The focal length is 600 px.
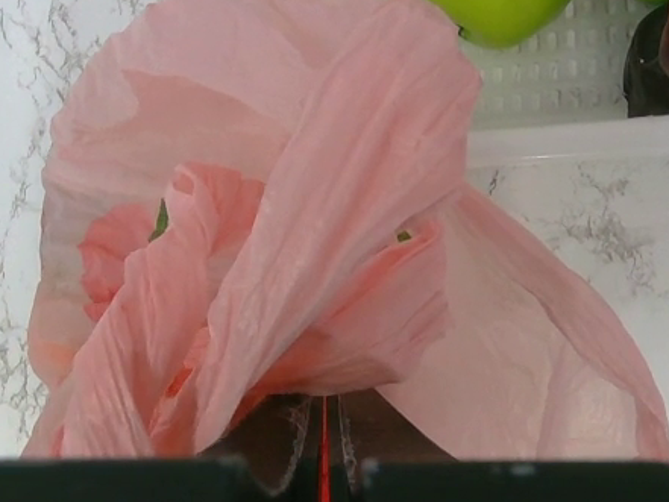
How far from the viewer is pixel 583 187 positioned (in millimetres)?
309

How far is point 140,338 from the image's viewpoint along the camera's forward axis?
0.12 metres

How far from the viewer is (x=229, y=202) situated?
128 millimetres

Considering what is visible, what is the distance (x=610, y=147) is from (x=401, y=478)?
0.20 m

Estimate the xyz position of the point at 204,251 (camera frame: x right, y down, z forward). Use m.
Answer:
(-0.027, 0.000, 0.125)

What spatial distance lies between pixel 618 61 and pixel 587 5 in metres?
0.03

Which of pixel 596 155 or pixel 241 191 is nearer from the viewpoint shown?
pixel 241 191

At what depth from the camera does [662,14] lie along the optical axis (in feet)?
0.85

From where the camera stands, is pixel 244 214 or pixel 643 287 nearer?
pixel 244 214

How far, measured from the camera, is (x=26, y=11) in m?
0.40

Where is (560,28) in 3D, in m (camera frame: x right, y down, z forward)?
(0.119, -0.118, 0.315)

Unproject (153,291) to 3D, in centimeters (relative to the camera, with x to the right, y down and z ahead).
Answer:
(-3.7, 0.8, 12.1)

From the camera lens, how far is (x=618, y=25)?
307mm

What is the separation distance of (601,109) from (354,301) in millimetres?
249

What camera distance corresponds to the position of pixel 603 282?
0.991 feet

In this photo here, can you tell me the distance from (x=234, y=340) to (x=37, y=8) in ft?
1.28

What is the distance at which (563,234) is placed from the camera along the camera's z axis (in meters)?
0.31

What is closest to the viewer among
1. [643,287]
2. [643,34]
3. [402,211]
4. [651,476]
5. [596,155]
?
[651,476]

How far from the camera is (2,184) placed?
0.39 m

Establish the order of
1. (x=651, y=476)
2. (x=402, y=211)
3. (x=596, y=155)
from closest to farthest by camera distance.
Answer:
(x=651, y=476), (x=402, y=211), (x=596, y=155)

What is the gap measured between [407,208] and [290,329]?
32mm

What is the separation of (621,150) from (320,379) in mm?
153
